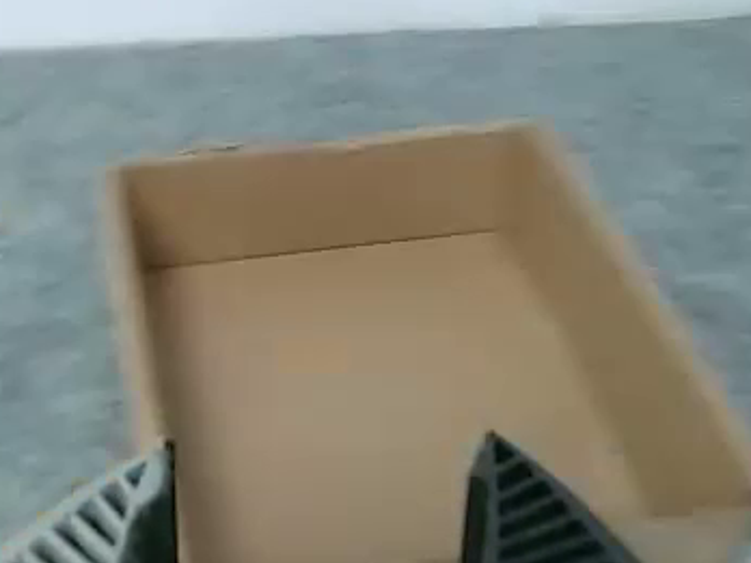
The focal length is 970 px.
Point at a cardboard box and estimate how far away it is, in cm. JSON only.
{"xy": [344, 309], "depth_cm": 34.4}
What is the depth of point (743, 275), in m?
0.365
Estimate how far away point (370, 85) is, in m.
0.438
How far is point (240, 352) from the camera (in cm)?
33.0
